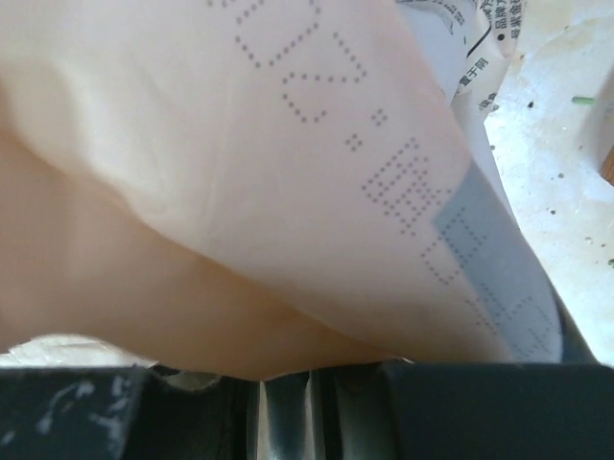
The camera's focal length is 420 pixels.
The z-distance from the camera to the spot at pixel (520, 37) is 140 mm.
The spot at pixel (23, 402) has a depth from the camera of 31 mm.
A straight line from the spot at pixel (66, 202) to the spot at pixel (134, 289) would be 17 mm long.
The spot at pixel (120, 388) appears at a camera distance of 32 mm.
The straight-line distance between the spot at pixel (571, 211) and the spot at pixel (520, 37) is 70 mm.
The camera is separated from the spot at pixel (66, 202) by 62 mm.
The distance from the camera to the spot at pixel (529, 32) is 139 mm.
